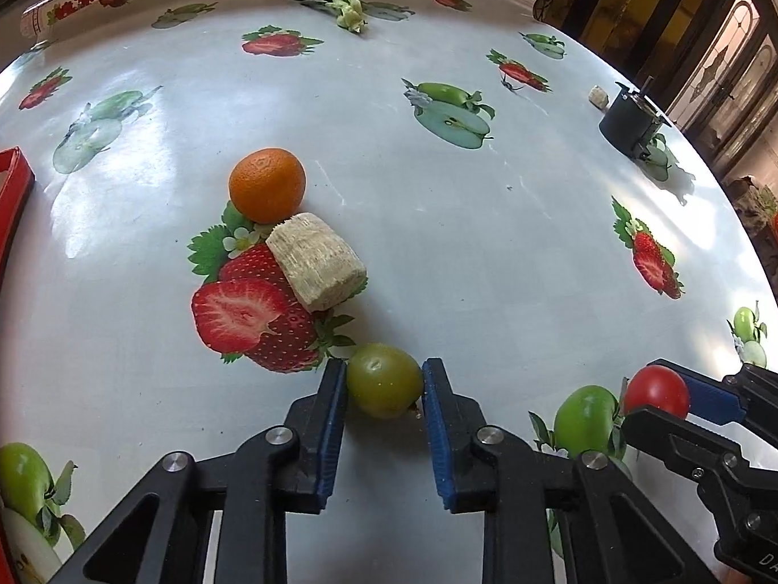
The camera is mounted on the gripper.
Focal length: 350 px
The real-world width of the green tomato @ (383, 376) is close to 2.6 cm.
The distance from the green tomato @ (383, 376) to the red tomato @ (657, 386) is 10.7 cm.
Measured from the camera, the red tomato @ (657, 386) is 10.0 cm away.
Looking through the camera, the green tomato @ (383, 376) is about 11.0 cm away.
